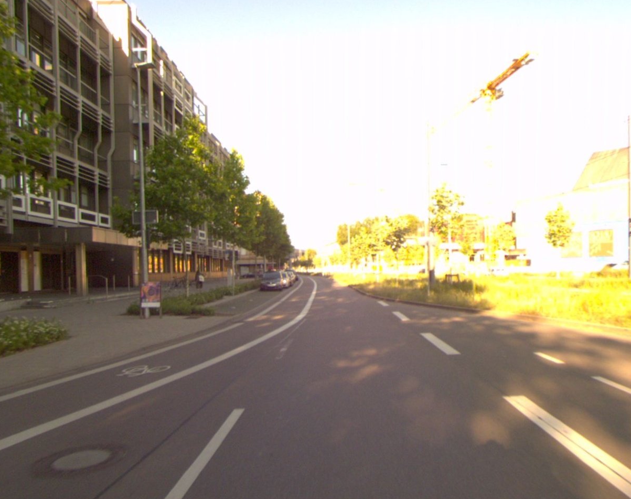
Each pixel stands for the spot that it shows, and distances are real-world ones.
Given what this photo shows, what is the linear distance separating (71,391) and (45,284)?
25.6 meters

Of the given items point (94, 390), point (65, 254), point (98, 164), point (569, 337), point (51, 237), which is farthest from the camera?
point (98, 164)

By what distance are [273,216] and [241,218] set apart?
1183 centimetres

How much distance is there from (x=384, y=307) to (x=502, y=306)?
18.7ft

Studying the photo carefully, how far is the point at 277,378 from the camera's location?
25.2ft

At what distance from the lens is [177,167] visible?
21.0m

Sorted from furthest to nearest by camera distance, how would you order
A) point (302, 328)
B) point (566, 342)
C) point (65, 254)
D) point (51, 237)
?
point (65, 254) → point (51, 237) → point (302, 328) → point (566, 342)

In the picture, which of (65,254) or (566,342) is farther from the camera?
(65,254)

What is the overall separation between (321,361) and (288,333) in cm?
443

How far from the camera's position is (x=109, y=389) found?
7506 mm

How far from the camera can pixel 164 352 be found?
1096 cm

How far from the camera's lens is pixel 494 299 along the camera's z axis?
19.2 meters

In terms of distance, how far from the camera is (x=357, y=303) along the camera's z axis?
23.4 m

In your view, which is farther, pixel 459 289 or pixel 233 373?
pixel 459 289

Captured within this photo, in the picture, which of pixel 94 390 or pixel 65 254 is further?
pixel 65 254

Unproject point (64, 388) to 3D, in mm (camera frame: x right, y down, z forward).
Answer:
(-4017, 2246, 7792)

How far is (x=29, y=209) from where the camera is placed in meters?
25.6

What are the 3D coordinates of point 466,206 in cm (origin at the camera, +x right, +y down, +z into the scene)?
(782, -215, 2432)

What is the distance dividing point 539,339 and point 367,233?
45.8 meters

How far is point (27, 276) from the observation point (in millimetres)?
27479

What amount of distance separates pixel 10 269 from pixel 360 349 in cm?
2427

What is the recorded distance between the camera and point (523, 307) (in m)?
14.7

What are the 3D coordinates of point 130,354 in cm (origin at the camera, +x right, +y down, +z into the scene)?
(-400, 231, 1050)
